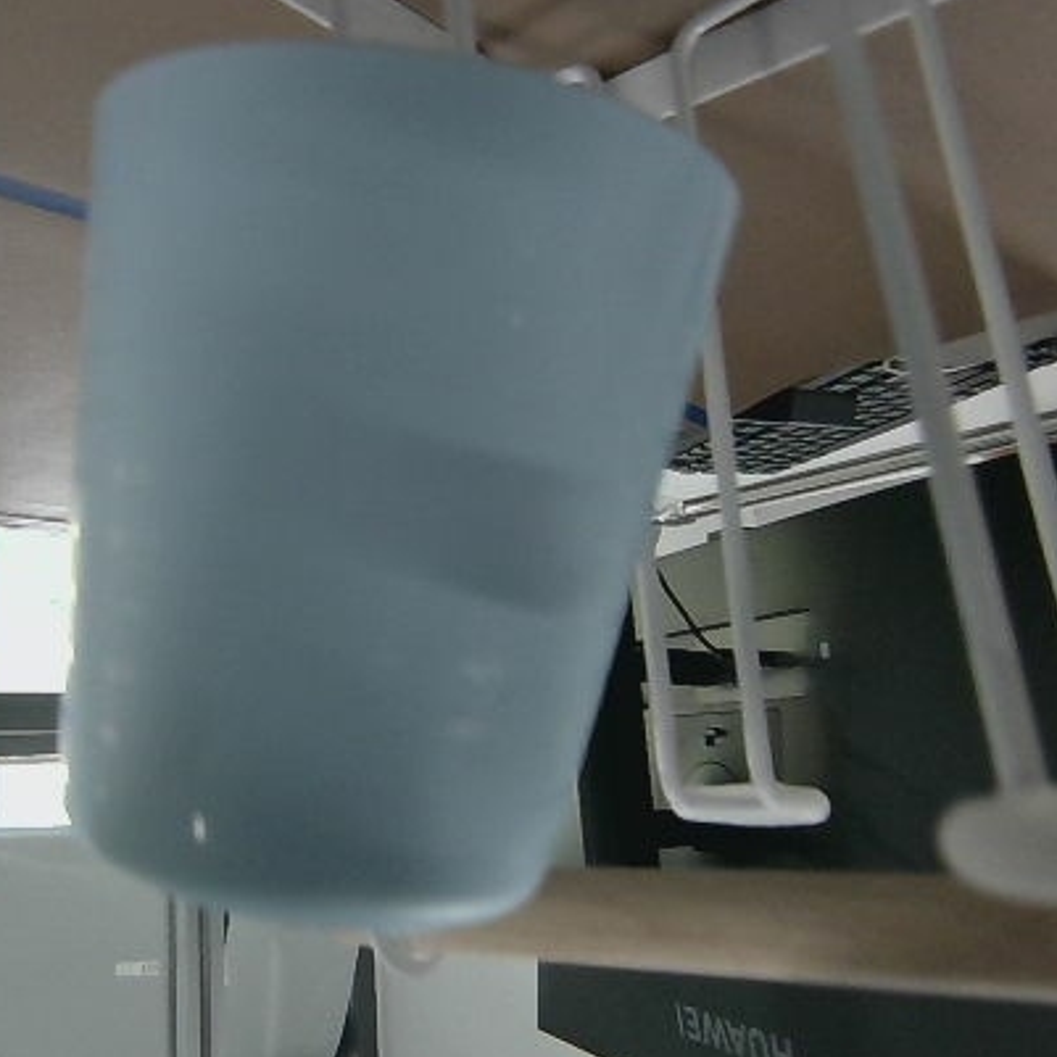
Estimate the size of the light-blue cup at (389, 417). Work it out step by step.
Actual span ≈ 8.1 cm
Endpoints: (336, 924), (428, 54)
Span in pixels = sqrt((428 - 336)^2 + (924 - 54)^2) = 875 px
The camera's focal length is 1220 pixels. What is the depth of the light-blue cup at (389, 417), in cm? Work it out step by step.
Distance from the camera = focal length * actual span / span in pixels = 1220 * 8.1 / 875 = 11.3 cm
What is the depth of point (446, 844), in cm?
11.9
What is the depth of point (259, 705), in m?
0.114
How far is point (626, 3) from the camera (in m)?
0.242
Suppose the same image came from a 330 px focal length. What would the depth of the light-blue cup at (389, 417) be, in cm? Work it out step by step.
Distance from the camera = focal length * actual span / span in pixels = 330 * 8.1 / 875 = 3.1 cm
